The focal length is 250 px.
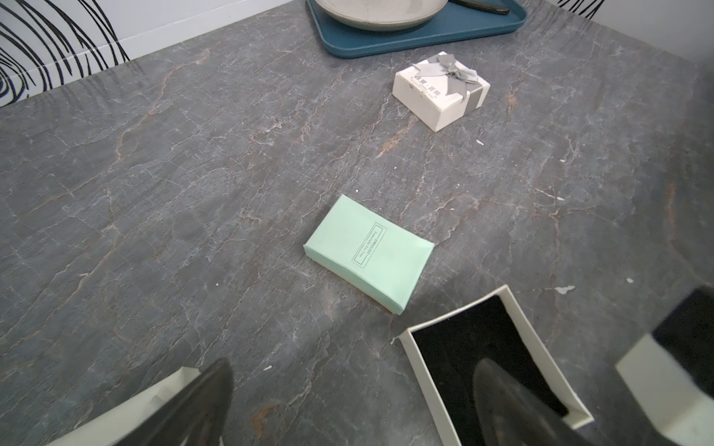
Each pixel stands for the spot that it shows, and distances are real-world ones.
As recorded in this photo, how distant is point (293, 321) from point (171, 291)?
9.8 cm

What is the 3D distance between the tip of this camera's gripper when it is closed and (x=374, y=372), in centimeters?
8.5

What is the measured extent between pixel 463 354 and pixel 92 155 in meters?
0.376

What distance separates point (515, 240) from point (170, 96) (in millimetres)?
398

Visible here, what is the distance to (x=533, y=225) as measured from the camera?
0.221 m

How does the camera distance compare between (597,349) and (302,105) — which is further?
(302,105)

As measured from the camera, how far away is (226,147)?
0.260 m

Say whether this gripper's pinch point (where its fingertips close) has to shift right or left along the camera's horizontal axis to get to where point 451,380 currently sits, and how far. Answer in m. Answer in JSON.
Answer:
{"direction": "right", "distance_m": 0.058}

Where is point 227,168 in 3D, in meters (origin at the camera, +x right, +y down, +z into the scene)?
(-0.126, -0.052, 0.248)

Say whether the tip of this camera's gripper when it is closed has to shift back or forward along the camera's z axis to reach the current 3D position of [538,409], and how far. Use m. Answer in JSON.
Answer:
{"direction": "back", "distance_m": 0.027}

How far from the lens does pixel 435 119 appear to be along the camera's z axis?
26.6 centimetres

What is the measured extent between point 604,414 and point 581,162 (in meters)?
0.210

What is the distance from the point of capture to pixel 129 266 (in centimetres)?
20.0

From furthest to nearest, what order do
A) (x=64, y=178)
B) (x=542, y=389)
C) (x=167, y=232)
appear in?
1. (x=64, y=178)
2. (x=167, y=232)
3. (x=542, y=389)

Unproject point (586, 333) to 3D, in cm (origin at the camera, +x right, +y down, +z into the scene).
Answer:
(16.7, 7.4, 18.1)

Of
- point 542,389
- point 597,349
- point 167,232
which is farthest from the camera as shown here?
point 167,232

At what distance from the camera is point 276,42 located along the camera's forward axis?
0.354 m

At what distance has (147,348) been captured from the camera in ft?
0.568

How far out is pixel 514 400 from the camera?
0.073 m

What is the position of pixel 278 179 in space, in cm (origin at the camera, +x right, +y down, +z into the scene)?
(-7.3, -4.1, 24.2)

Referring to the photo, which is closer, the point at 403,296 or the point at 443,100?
the point at 403,296

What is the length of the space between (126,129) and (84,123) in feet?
0.165

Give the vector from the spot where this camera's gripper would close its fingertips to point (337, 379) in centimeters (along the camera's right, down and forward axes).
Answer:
(-1.1, 4.6, 7.1)

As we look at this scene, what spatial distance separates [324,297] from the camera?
19.0 cm

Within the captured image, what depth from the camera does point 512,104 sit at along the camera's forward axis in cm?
29.6

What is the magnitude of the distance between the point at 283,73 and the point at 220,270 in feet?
0.815

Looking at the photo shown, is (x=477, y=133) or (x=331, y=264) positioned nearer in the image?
(x=331, y=264)
